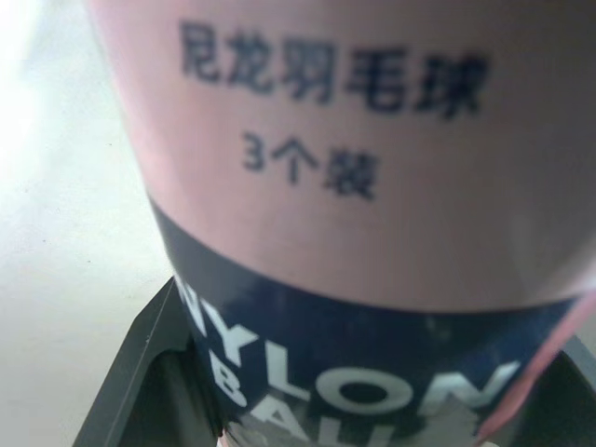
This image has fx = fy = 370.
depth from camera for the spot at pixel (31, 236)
Depth: 13.7 cm.
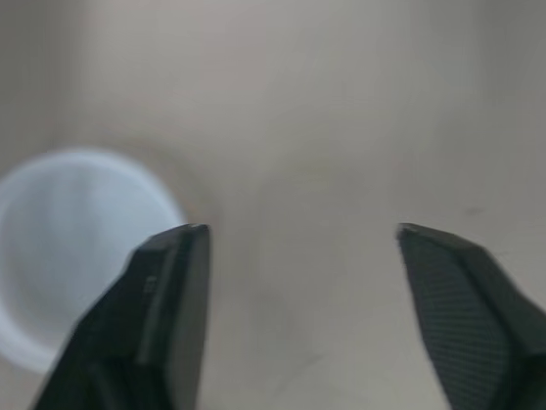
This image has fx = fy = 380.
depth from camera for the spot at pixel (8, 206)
Depth: 11.8 cm.
